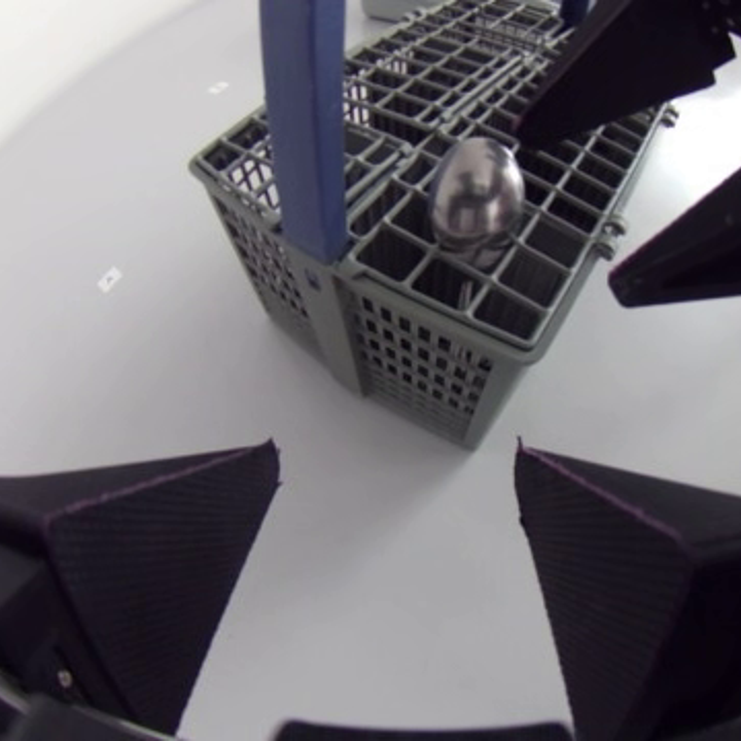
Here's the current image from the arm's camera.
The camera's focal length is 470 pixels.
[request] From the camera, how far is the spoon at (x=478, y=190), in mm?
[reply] 120 millimeters
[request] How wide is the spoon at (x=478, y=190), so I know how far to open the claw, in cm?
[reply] 2.5 centimeters
